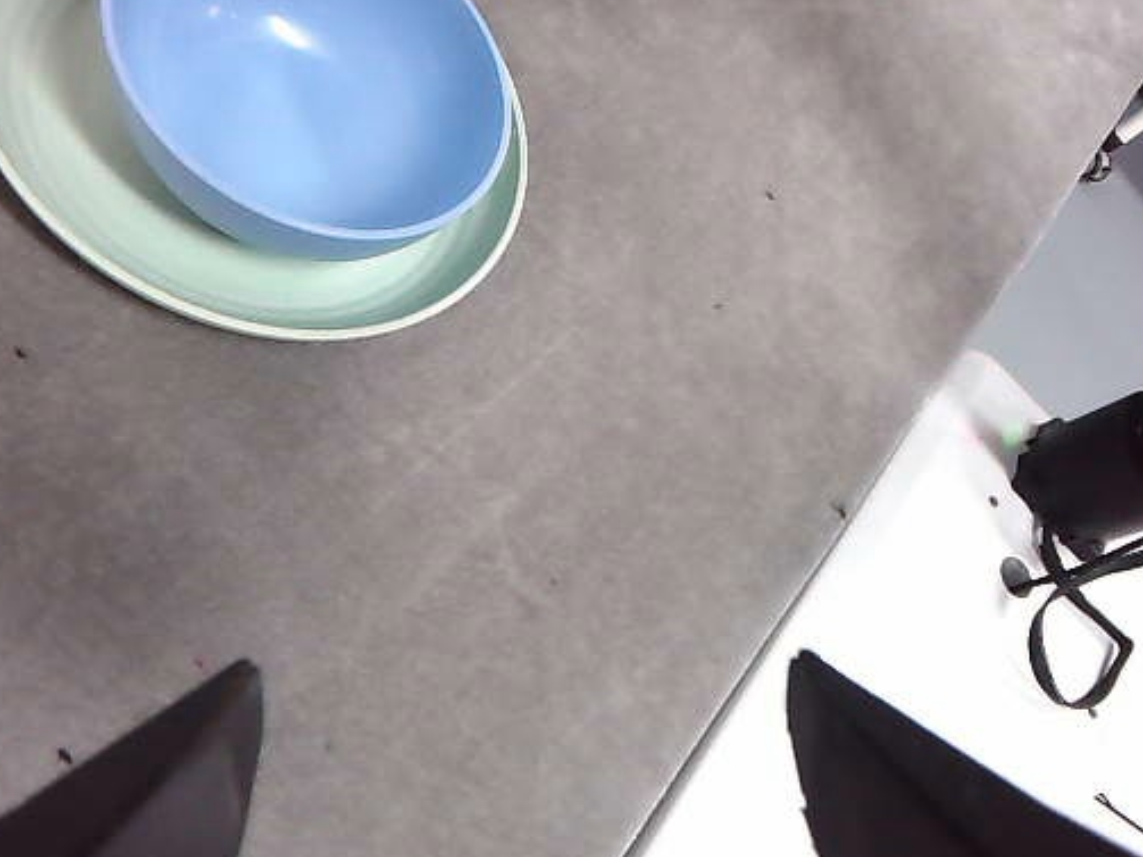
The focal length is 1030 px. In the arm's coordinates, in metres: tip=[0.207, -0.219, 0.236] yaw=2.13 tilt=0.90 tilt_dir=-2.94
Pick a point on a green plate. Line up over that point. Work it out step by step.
Green plate: pixel (35, 71)
Where the gripper would land: (235, 853)
Error right in the image ≈ -0.100 m
Error up in the image ≈ 0.238 m
Image right, in the arm's axes = (cos(yaw), sin(yaw)) = (cos(2.13), sin(2.13)) = (-0.531, 0.848)
Image up, in the arm's axes = (-sin(yaw), cos(yaw)) = (-0.848, -0.531)
Move = error right × image right + error up × image up = -0.100 × (-0.531, 0.848) + 0.238 × (-0.848, -0.531) = (-0.149, -0.211) m
Goal = tip + move = (0.207, -0.219) + (-0.149, -0.211) = (0.058, -0.430) m
Distance to move = √((-0.149)² + (-0.211)²) = 0.258 m
Lined up already (within 0.02 m)? 0.258 ≥ 0.02, so no
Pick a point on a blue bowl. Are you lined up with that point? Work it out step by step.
Blue bowl: pixel (312, 78)
Where the gripper would land: (235, 853)
Error right in the image ≈ -0.008 m, after correcting for the viewing angle (in raw pixels, the point is right of the landing spot)
Error up in the image ≈ 0.279 m
Image right, in the arm's axes = (cos(yaw), sin(yaw)) = (cos(2.13), sin(2.13)) = (-0.531, 0.848)
Image up, in the arm's axes = (-sin(yaw), cos(yaw)) = (-0.848, -0.531)
Move = error right × image right + error up × image up = -0.008 × (-0.531, 0.848) + 0.279 × (-0.848, -0.531) = (-0.232, -0.155) m
Goal = tip + move = (0.207, -0.219) + (-0.232, -0.155) = (-0.025, -0.374) m
Distance to move = √((-0.232)² + (-0.155)²) = 0.279 m
Lined up (within 0.02 m)? 0.279 ≥ 0.02, so no
